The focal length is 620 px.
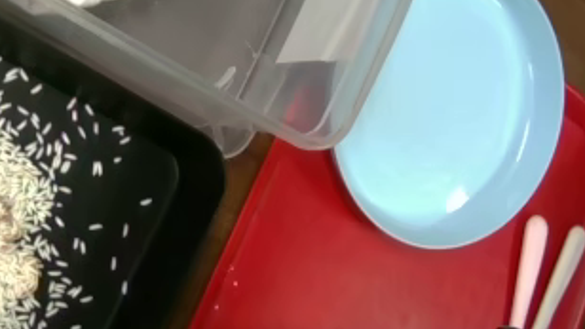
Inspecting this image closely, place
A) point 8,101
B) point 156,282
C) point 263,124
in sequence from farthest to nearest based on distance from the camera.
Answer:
point 156,282
point 8,101
point 263,124

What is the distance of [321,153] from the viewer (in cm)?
38.8

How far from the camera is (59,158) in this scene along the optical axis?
303 mm

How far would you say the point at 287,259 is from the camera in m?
0.379

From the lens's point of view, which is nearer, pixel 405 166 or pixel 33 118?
pixel 33 118

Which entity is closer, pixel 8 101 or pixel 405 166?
pixel 8 101

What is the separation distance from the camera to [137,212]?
327 millimetres

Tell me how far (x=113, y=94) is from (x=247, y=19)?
9.9 centimetres

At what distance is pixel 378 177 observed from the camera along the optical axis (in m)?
0.408

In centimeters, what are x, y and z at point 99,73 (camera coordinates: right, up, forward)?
(-9.2, 4.3, 28.3)

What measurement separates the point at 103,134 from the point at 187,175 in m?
0.051

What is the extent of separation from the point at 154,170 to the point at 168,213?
2.5cm

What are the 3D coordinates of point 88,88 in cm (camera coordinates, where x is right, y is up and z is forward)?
(-10.3, 3.8, 29.8)

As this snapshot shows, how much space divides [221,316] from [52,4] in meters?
0.212

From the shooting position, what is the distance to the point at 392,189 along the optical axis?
1.363 ft

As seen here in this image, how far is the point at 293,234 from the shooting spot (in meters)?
0.381

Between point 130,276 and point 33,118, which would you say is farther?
point 130,276

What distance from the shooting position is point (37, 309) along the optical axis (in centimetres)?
30.0

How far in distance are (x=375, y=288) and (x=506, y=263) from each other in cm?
11.7

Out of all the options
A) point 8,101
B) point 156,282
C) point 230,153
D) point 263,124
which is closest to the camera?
point 263,124

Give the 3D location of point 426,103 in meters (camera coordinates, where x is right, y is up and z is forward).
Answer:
(0.086, 0.040, 0.424)

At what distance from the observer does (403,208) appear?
0.421 meters

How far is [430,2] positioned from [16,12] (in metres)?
0.271
